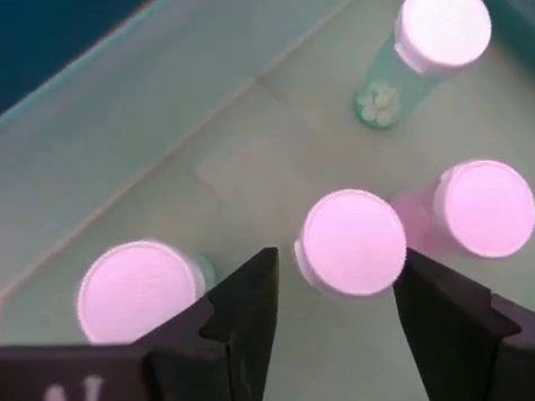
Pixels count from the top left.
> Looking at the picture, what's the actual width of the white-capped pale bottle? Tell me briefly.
About 2.5cm, judging by the image.
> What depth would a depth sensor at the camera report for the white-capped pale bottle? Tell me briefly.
Approximately 8.4cm.
